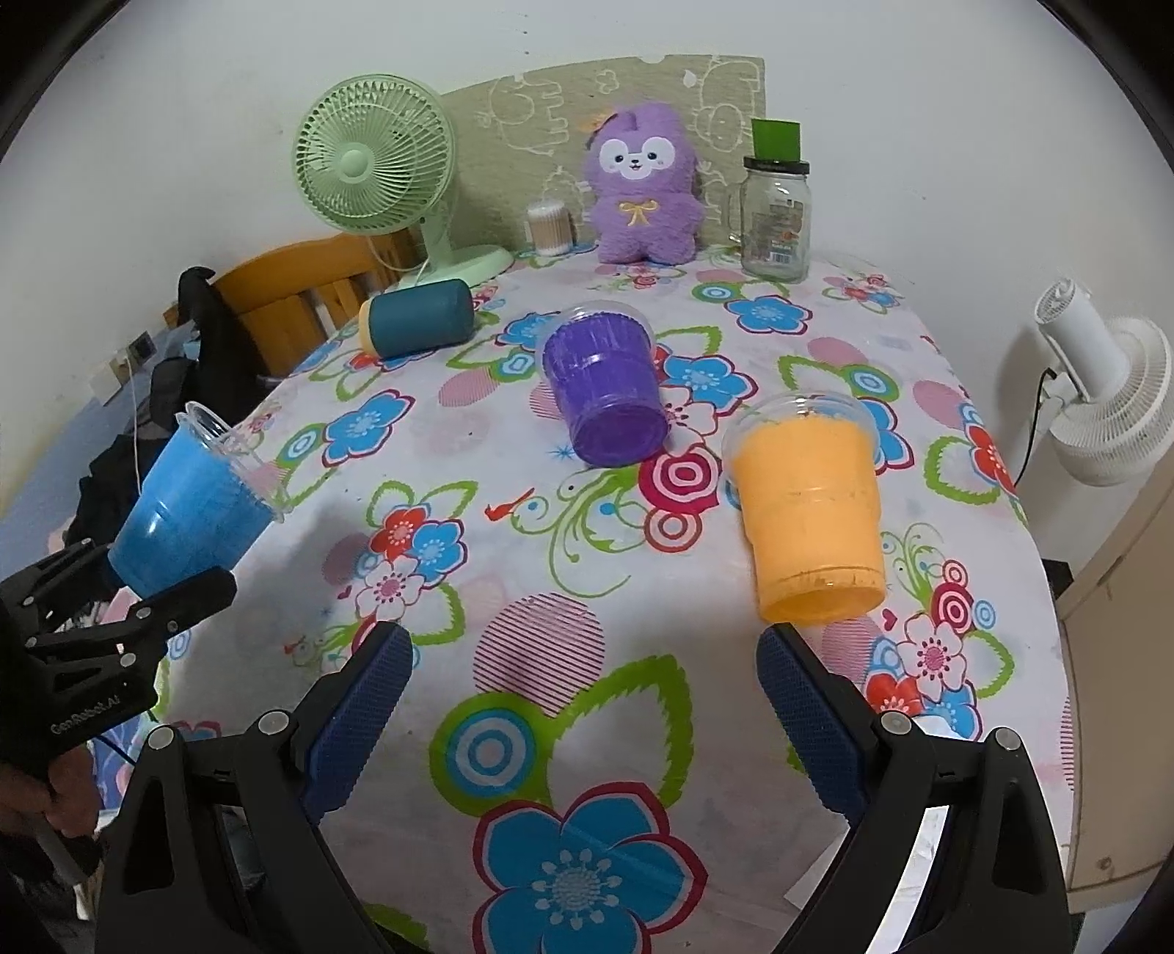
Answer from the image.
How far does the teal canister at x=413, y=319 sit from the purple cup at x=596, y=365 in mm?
About 244 mm.
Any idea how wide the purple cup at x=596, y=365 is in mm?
About 57 mm.
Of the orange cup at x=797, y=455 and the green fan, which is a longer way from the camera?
The green fan.
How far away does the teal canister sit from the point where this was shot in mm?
About 382 mm.
